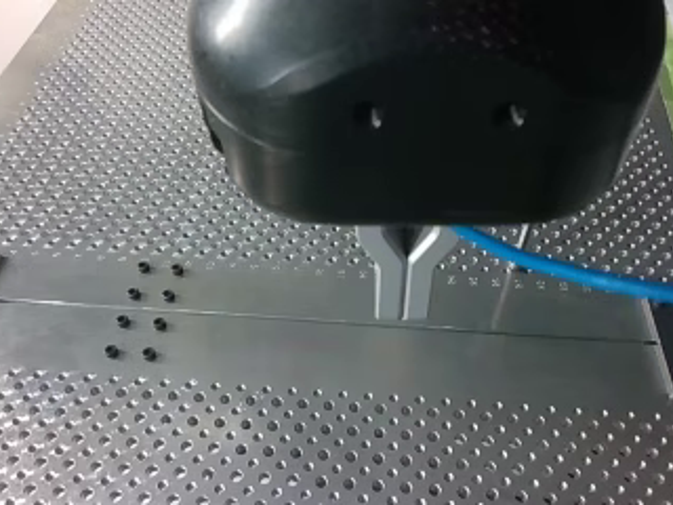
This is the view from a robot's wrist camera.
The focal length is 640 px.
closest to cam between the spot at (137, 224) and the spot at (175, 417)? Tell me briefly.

The spot at (175, 417) is the nearer one.

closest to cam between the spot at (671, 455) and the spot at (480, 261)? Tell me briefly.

The spot at (671, 455) is the nearer one.

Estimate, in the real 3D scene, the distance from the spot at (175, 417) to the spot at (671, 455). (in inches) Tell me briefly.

That's roughly 14.5in.

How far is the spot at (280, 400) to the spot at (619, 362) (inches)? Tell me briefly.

Estimated: 10.8in.

